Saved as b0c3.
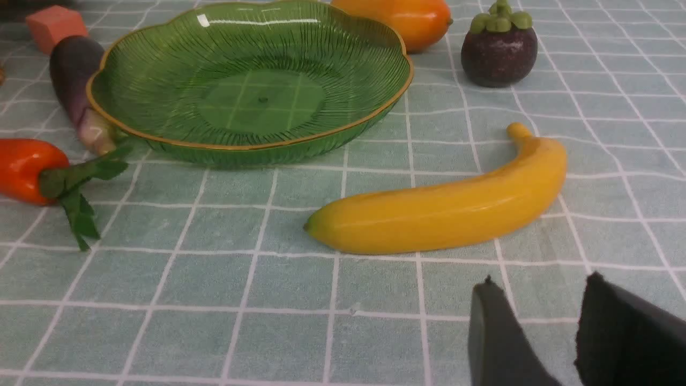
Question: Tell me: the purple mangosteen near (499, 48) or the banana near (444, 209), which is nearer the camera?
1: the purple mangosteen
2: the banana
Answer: 2: the banana

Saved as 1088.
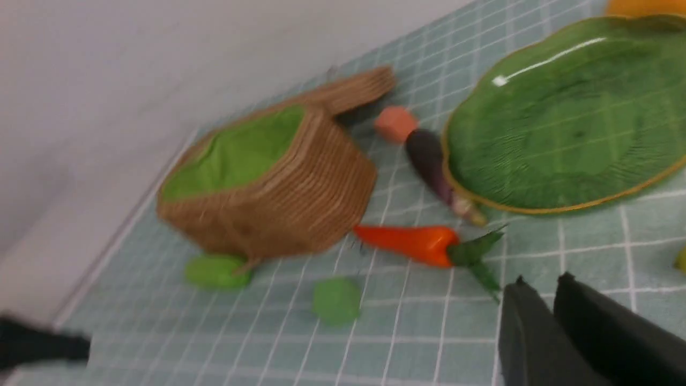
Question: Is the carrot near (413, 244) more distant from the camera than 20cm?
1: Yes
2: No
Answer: 1: Yes

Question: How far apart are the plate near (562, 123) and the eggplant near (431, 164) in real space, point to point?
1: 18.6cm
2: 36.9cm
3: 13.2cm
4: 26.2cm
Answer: 3: 13.2cm

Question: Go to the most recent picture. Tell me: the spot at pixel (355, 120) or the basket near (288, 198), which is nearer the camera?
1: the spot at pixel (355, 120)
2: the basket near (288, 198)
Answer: 2: the basket near (288, 198)

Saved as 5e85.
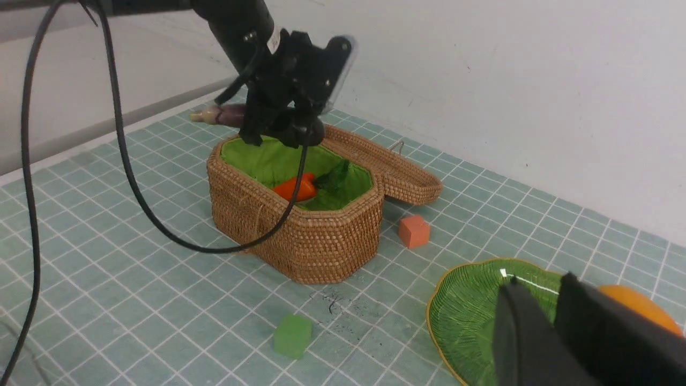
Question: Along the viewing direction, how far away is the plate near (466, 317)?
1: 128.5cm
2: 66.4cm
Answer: 2: 66.4cm

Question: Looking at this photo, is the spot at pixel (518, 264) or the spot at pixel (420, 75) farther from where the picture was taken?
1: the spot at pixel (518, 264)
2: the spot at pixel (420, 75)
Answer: 2: the spot at pixel (420, 75)

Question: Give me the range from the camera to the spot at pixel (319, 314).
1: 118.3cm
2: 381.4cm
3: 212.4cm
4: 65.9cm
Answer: 4: 65.9cm

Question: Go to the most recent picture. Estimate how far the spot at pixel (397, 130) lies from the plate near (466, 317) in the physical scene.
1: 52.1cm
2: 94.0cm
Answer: 1: 52.1cm

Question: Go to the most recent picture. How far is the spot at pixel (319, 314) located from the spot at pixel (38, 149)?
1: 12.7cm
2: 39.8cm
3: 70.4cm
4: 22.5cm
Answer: 3: 70.4cm

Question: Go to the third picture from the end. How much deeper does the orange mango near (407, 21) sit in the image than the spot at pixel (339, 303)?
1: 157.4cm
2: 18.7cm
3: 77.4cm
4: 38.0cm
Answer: 2: 18.7cm

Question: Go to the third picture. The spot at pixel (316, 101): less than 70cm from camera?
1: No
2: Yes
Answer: 2: Yes

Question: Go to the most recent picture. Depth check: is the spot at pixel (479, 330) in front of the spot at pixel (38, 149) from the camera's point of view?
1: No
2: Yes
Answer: 2: Yes

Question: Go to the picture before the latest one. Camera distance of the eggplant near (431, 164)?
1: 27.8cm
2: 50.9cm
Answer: 2: 50.9cm

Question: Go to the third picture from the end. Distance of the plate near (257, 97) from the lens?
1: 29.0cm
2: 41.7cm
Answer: 2: 41.7cm

